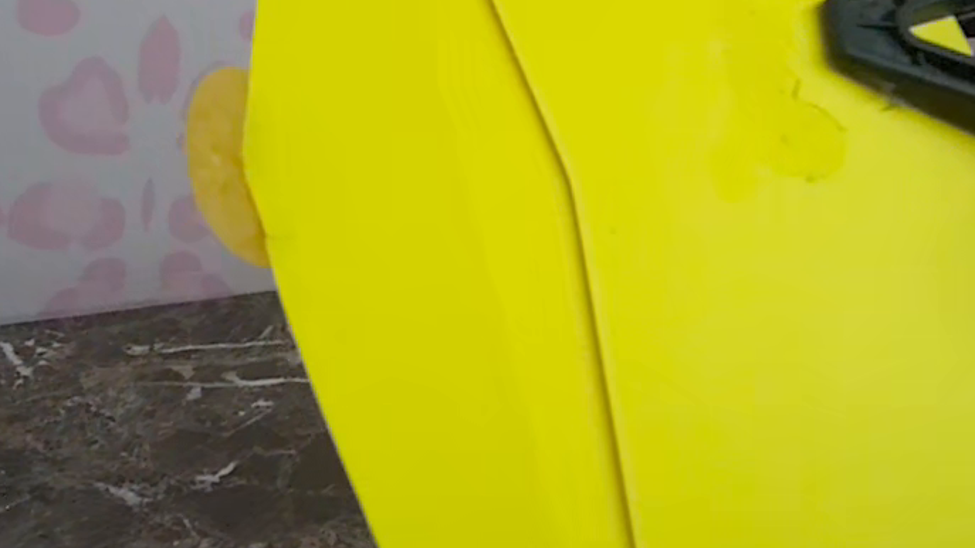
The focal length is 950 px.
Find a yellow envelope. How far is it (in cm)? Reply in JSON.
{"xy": [742, 435], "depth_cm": 14.6}
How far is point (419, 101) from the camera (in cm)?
16.6
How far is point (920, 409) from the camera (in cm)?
15.1
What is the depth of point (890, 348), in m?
0.154
